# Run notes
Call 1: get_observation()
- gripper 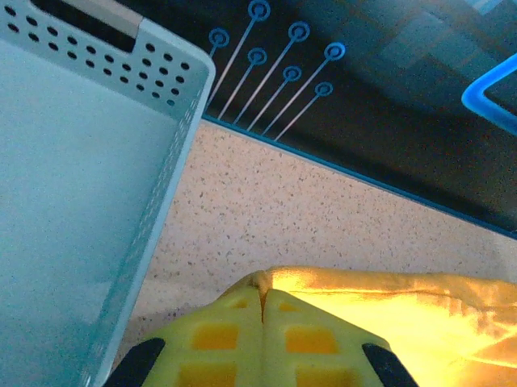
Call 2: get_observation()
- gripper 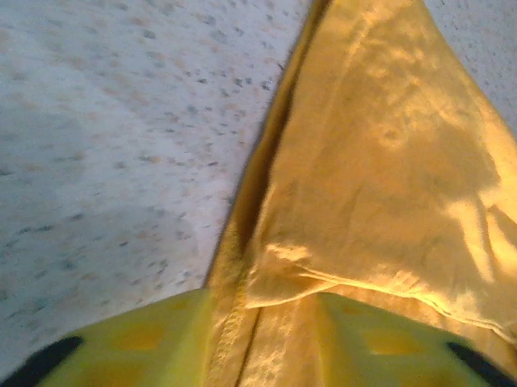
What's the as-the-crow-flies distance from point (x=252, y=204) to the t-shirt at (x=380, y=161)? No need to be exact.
8 centimetres

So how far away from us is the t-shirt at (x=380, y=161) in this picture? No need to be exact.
16 centimetres

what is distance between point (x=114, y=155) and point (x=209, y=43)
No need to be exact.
5 centimetres

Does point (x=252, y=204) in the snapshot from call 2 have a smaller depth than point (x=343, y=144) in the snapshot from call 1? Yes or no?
Yes

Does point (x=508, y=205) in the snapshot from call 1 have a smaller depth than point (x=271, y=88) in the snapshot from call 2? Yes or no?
No

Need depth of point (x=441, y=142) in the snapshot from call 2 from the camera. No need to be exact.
18 centimetres

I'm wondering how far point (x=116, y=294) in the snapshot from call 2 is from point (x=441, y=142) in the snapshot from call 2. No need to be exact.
18 centimetres

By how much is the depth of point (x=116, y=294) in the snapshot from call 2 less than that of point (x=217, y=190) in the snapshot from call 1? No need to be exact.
21 centimetres

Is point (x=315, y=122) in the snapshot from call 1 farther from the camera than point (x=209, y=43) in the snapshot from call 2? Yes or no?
Yes

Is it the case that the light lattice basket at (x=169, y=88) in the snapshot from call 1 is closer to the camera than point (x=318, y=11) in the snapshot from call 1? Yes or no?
No

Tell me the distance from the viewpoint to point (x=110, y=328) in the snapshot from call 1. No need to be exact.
17 centimetres

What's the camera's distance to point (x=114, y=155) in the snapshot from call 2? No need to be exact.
9 centimetres

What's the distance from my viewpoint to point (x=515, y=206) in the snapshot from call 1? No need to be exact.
49 centimetres

